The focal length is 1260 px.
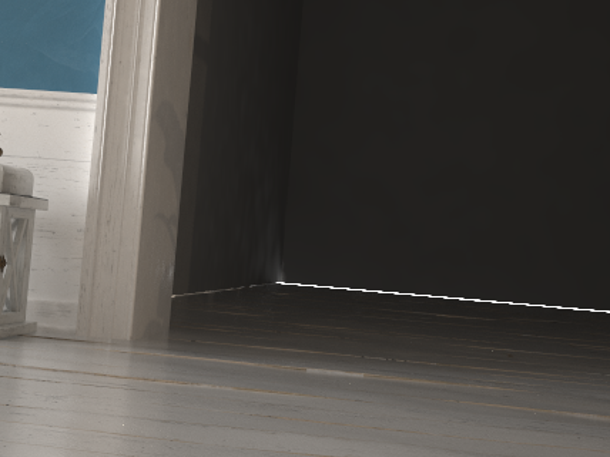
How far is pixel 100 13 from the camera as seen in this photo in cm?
312

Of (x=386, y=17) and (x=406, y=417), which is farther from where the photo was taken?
(x=386, y=17)

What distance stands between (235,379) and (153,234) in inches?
35.2

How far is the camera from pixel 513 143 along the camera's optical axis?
894 cm

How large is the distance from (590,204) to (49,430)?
764 centimetres

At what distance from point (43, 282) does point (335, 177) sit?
605cm

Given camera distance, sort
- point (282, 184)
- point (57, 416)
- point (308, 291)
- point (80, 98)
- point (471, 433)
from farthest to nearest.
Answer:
1. point (282, 184)
2. point (308, 291)
3. point (80, 98)
4. point (471, 433)
5. point (57, 416)

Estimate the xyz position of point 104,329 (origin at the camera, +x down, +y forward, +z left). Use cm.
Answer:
(25, 306, 49)

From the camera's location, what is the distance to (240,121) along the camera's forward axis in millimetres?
6892

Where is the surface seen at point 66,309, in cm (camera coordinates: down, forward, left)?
(20, 309, 59)

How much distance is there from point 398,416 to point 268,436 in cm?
42

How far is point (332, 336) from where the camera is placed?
381cm

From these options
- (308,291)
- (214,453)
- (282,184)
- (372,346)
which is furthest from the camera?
(282,184)

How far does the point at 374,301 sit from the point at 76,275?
13.2 ft

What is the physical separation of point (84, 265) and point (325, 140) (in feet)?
20.1

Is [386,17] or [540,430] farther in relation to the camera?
[386,17]

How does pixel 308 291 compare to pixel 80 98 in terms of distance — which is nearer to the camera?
pixel 80 98

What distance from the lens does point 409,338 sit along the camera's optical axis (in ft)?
13.3

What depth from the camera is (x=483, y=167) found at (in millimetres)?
8957

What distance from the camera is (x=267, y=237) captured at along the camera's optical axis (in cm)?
826

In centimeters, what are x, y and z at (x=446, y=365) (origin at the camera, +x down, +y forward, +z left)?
(34, 315, -35)

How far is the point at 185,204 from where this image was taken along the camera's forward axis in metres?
5.66

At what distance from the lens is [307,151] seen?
911 centimetres
